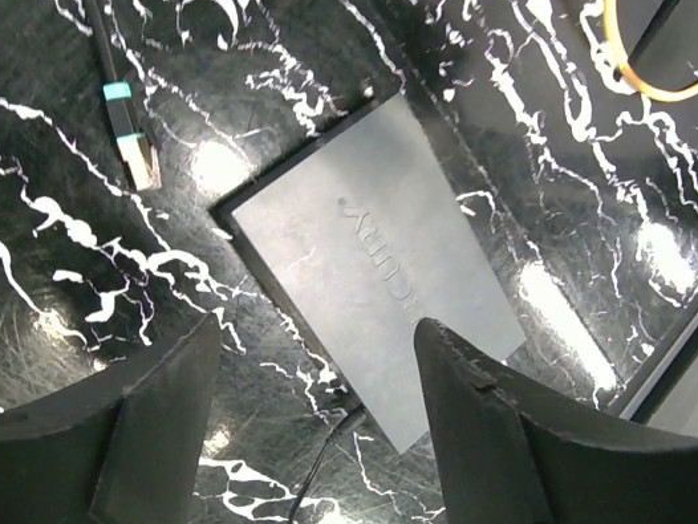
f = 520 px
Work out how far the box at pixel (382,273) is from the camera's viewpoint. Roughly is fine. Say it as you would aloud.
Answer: Two hundred fifty-two millimetres.
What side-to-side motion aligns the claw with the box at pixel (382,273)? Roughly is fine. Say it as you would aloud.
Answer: Right: thirty millimetres.
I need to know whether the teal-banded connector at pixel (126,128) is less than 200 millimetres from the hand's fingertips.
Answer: Yep.
